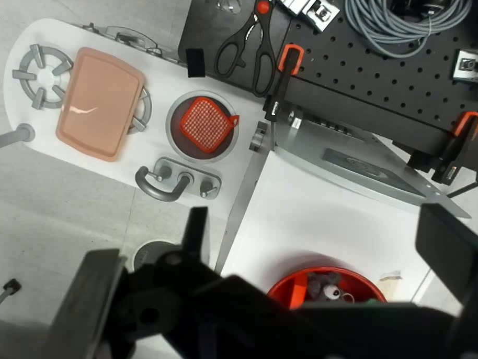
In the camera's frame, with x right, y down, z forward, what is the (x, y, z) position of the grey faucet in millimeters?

(-161, 33, 761)

